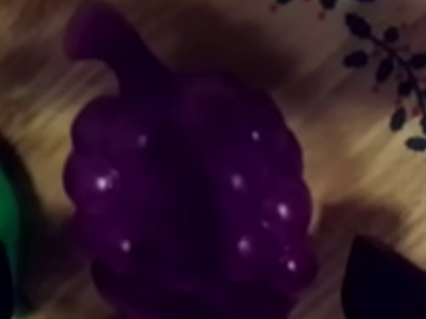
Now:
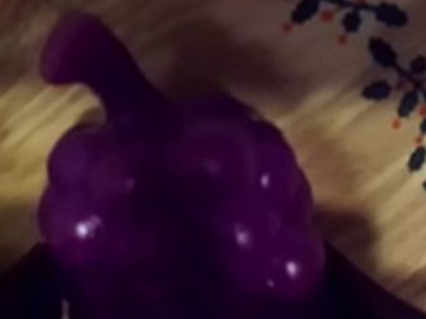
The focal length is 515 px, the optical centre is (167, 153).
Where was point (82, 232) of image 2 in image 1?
[101, 185]
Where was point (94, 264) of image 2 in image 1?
[114, 208]
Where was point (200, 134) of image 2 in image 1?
[198, 91]
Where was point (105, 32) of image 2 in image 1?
[117, 13]
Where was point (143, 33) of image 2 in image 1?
[150, 21]
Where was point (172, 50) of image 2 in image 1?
[176, 34]
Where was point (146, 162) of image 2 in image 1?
[155, 116]
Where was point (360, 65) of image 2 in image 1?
[339, 38]
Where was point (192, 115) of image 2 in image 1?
[192, 78]
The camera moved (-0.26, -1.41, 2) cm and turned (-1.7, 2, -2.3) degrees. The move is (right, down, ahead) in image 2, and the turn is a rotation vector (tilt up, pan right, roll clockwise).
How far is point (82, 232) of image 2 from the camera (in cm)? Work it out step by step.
Match in image 1: (101, 185)
Lens distortion: small
With the camera's turn undone = (101, 185) rotated by (1.7, -2, 2.3) degrees = (82, 167)
Shift in y = 167 - 232 = -65 px
Pixels from centre = 167 - 153 = 14 px
Depth = (focal length * move down - pixels from centre * move ahead) / shift = (515 * (-1.41) - 14 * 2) / (-65) = (-726.15 - 28) / (-65) = -754.15 / (-65) = 11.6 cm
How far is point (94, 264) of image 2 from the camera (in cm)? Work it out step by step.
Match in image 1: (114, 208)
Lens distortion: small
With the camera's turn undone = (114, 208) rotated by (1.7, -2, 2.3) degrees = (94, 190)
Shift in y = 190 - 264 = -74 px
Pixels from centre = 190 - 153 = 37 px
Depth = (focal length * move down - pixels from centre * move ahead) / shift = (515 * (-1.41) - 37 * 2) / (-74) = (-726.15 - 74) / (-74) = -800.15 / (-74) = 10.8 cm
